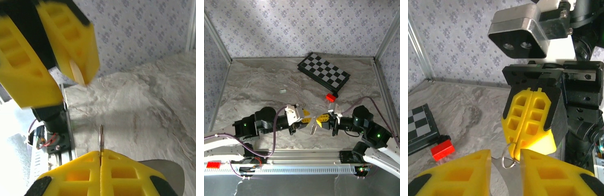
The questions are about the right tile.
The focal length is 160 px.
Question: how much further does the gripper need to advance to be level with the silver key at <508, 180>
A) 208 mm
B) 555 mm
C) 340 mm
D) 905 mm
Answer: A)

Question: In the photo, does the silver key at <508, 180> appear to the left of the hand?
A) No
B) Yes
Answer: A)

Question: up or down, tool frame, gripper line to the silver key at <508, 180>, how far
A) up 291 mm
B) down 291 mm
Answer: B)

